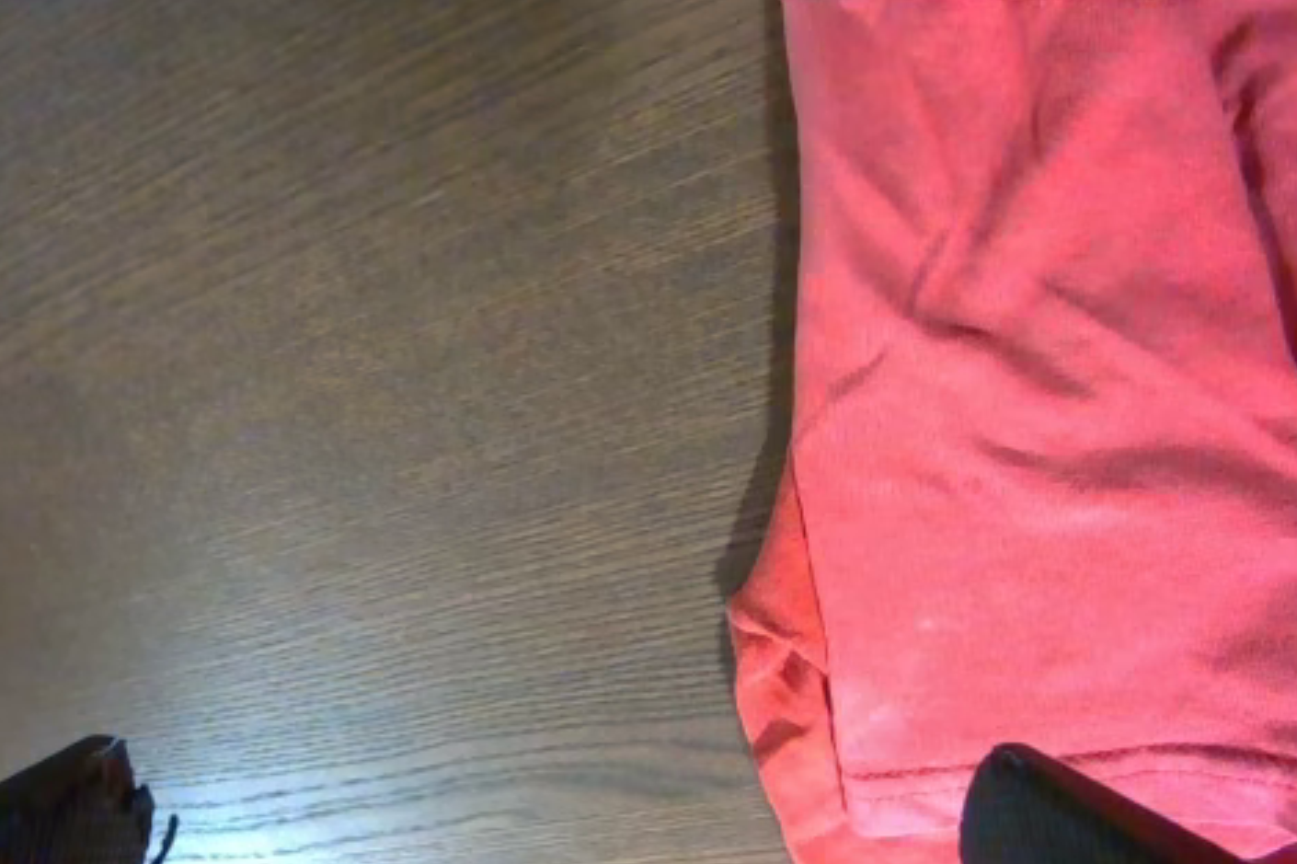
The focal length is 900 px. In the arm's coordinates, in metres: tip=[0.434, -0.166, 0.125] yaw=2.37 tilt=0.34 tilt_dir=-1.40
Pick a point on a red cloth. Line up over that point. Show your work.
Red cloth: pixel (1102, 561)
Going straight down, the gripper lands at: (701, 482)
Error right in the picture ≈ 0.087 m
Error up in the picture ≈ -0.009 m
Picture right, in the arm's axes = (cos(yaw), sin(yaw)) = (cos(2.37), sin(2.37)) = (-0.717, 0.697)
Picture up, in the arm's axes = (-sin(yaw), cos(yaw)) = (-0.697, -0.717)
Move = error right * picture right + error up * picture up = 0.087 * (-0.717, 0.697) + (-0.009) * (-0.697, -0.717) = (-0.056, 0.067) m
Target = tip + move = (0.434, -0.166) + (-0.056, 0.067) = (0.378, -0.099) m
Length of the move = sqrt((-0.056)^2 + 0.067^2) = 0.087 m
Lined up before the move (within 0.02 m)? 0.087 >= 0.02, so no
